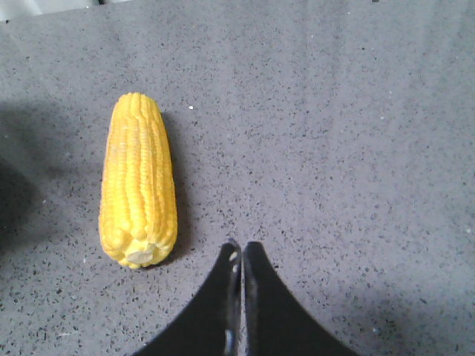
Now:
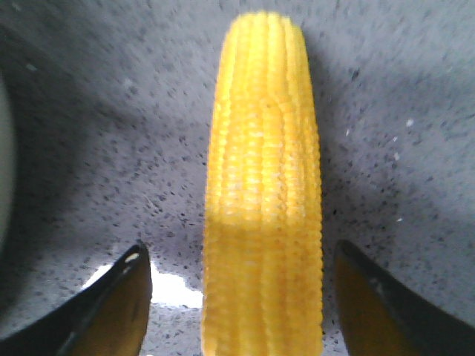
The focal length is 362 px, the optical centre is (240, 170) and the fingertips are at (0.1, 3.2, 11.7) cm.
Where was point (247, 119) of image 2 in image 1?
[120, 124]
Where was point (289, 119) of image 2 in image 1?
[142, 121]
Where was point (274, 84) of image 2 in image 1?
[133, 111]
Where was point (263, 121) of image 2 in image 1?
[127, 122]
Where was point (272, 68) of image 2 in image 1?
[133, 106]
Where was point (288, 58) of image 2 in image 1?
[142, 103]
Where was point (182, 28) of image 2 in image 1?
[99, 125]
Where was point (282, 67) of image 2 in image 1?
[138, 106]
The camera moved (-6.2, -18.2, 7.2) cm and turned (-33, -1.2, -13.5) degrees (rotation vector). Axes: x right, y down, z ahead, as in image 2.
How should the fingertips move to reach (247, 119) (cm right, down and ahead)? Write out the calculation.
In image 1: (120, 124)
Lens distortion: small
Without the rotation = (120, 124) rotated by (33, 1.2, 13.5) degrees = (139, -173)
Parallax in y = -173 − 119 = -292 px
Pixels from centre = -173 − 170 = -343 px
Depth = (focal length × move down − pixels from centre × move ahead) / parallax = (362 × (-18.2) − (-343) × 7.2) / (-292) = (-6588.4 − (-2469.6)) / (-292) = -4118.8 / (-292) = 14.1 cm
Right of the camera = (x − centre x) × depth / focal length = (247 − 240) × 14.1 / 362 = 0.3 cm
Down from the camera = (y − centre y) × depth / focal length = (119 − 170) × 14.1 / 362 = -2.0 cm
From the fingertips = (right, down, depth) − fingertips = (0.3, -2.0, 14.1) − (0.1, 3.2, 11.7) = (0.2, -5.2, 2.4) cm
Would closing now pinch that exact spot? no
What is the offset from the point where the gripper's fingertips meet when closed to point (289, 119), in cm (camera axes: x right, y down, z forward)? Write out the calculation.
In image 1: (142, 121)
Lens distortion: small
Without the rotation = (142, 121) rotated by (33, 1.2, 13.5) degrees = (168, -170)
Parallax in y = -170 − 119 = -289 px
Pixels from centre = -170 − 170 = -340 px
Depth = (focal length × move down − pixels from centre × move ahead) / parallax = (362 × (-18.2) − (-340) × 7.2) / (-289) = (-6588.4 − (-2448)) / (-289) = -4140.4 / (-289) = 14.3 cm
Right of the camera = (x − centre x) × depth / focal length = (289 − 240) × 14.3 / 362 = 1.9 cm
Down from the camera = (y − centre y) × depth / focal length = (119 − 170) × 14.3 / 362 = -2.0 cm
From the fingertips = (right, down, depth) − fingertips = (1.9, -2.0, 14.3) − (0.1, 3.2, 11.7) = (1.8, -5.2, 2.6) cm
Would closing now pinch that exact spot? no
